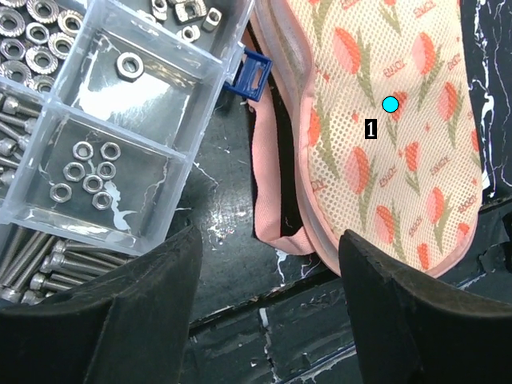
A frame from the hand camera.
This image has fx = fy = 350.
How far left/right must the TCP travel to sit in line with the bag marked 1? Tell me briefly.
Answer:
8.1 cm to the right, roughly.
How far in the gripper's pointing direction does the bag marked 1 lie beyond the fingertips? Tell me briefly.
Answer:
11.7 cm more.
